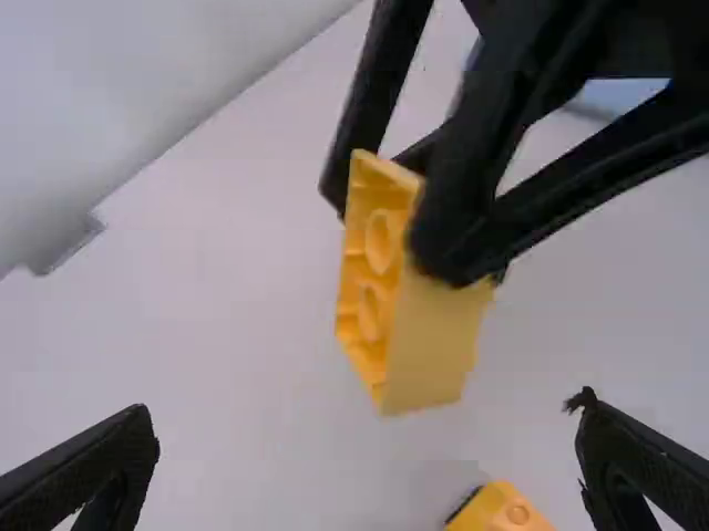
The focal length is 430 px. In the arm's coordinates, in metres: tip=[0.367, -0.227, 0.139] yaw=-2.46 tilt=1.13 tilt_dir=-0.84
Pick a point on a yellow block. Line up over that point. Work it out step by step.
Yellow block: at (428, 344)
Going straight down, the gripper lands at: (366, 426)
Offset right in the image ≈ 0.015 m
Offset up in the image ≈ 0.009 m
Image right, in the arm's axes = (cos(yaw), sin(yaw)) = (cos(-2.46), sin(-2.46)) = (-0.777, -0.630)
Image up, in the arm's axes = (-sin(yaw), cos(yaw)) = (0.630, -0.777)
Move = offset right * image right + offset up * image up = 0.015 * (-0.777, -0.630) + 0.009 * (0.630, -0.777) = (-0.006, -0.016) m
Goal = tip + move = (0.367, -0.227) + (-0.006, -0.016) = (0.361, -0.243) m
Length of the move = sqrt((-0.006)^2 + (-0.016)^2) = 0.017 m
Lined up before moving (within 0.02 m)? 0.017 < 0.02, so yes
